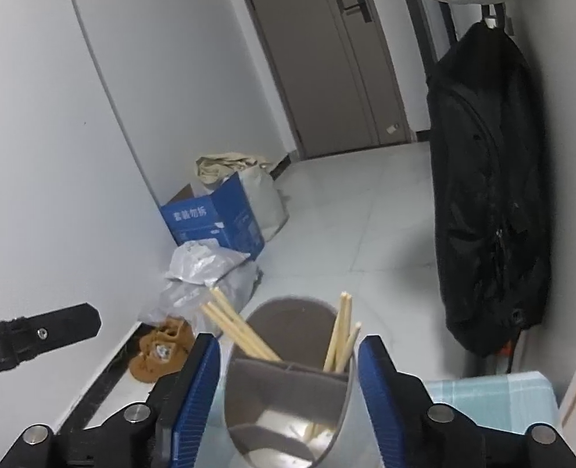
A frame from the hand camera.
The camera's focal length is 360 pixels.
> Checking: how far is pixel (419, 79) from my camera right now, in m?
2.08m
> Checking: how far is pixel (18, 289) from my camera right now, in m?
0.86m
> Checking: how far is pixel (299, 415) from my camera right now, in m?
0.27m
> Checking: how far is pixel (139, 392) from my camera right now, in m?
1.04m
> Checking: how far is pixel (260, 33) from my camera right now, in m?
2.23m
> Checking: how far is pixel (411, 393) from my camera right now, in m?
0.08m
